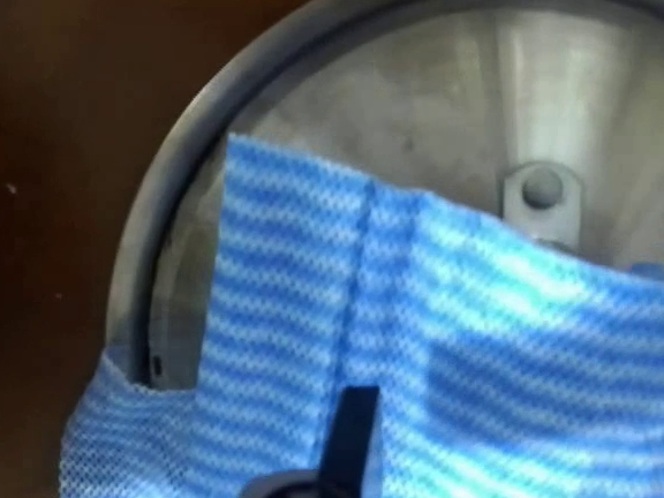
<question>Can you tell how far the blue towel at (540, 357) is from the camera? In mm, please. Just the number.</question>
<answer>165</answer>
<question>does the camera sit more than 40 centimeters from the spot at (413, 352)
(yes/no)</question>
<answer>no</answer>
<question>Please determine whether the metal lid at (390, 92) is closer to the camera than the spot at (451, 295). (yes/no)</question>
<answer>no</answer>
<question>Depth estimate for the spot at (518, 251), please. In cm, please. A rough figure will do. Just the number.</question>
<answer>16</answer>
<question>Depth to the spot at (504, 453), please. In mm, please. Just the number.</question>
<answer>170</answer>
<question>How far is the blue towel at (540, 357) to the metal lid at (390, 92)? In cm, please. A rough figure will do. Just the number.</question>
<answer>7</answer>
